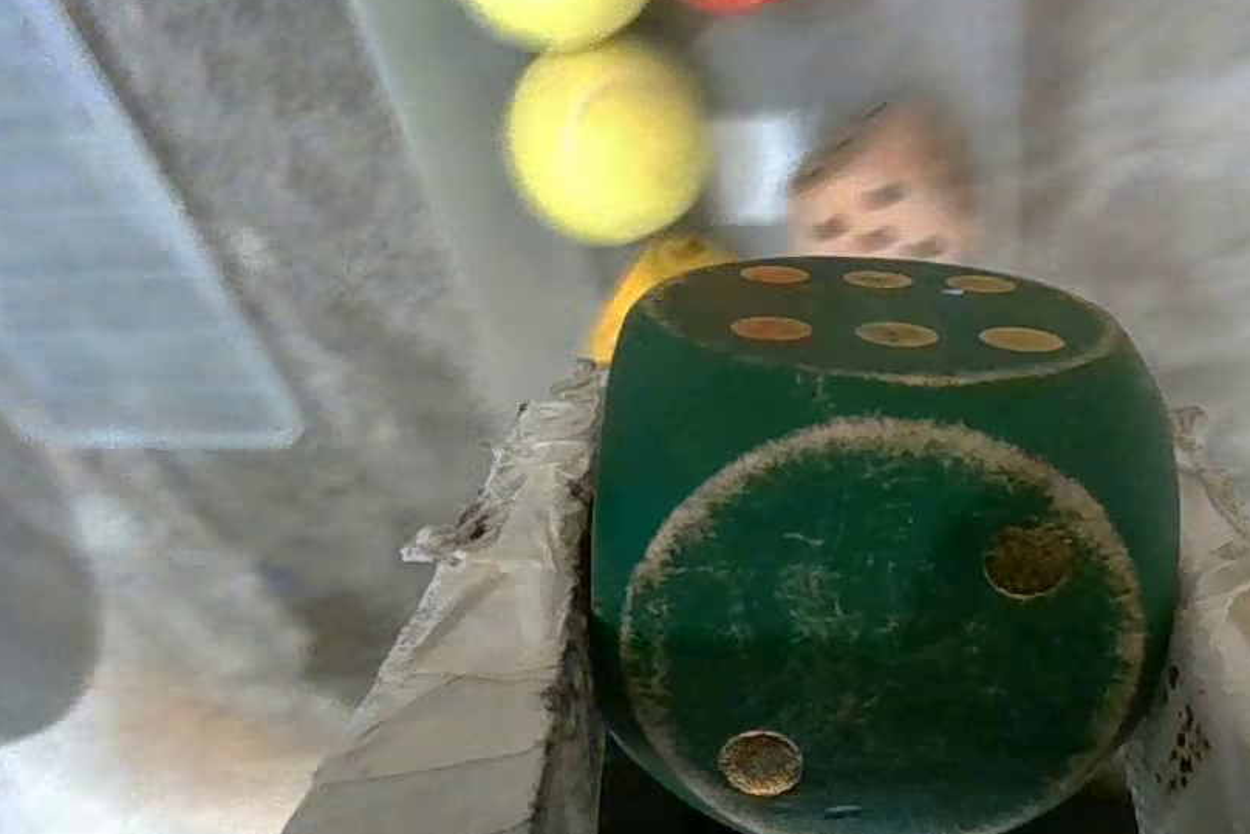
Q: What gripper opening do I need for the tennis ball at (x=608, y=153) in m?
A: 0.066
